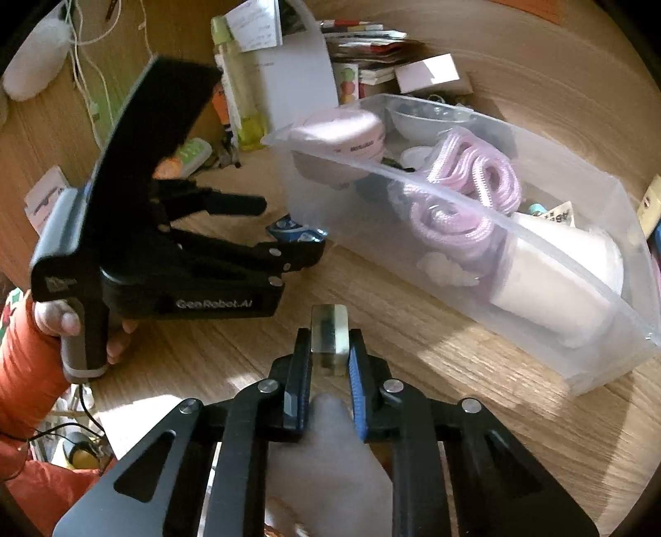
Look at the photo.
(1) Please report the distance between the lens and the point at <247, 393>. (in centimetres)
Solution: 7.4
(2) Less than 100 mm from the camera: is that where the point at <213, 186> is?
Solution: no
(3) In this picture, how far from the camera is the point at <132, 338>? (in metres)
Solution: 0.164
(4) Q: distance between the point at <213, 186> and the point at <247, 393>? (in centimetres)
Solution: 28.5
